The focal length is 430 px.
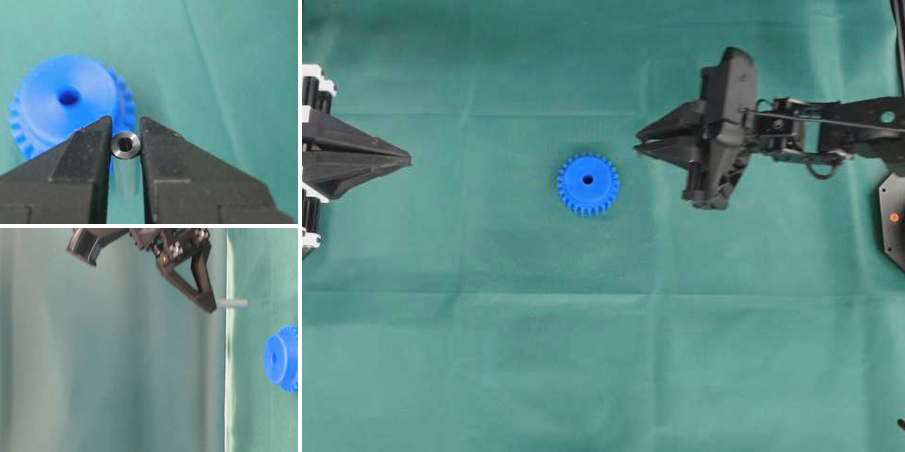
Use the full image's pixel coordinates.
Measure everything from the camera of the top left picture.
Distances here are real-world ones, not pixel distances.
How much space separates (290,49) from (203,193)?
26.7 cm

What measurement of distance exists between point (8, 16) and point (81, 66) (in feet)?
0.36

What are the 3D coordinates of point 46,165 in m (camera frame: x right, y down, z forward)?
(-0.025, 0.013, 0.102)

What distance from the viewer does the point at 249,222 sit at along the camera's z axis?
0.08 m

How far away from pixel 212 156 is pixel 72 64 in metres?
0.17

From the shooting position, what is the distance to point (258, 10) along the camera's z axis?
34.8cm

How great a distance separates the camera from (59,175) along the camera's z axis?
98 millimetres

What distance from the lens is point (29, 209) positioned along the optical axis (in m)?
0.08

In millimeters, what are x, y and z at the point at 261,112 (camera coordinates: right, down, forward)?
(78, 1, 304)

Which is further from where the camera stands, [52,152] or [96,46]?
[96,46]

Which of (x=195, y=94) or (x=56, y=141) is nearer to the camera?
(x=56, y=141)

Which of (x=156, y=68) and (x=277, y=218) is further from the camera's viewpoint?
(x=156, y=68)

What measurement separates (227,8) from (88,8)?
0.11 metres

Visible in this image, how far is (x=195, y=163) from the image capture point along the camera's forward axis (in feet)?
0.35

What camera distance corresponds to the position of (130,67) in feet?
1.04

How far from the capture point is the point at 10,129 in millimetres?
288

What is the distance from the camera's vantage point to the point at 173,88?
310 mm
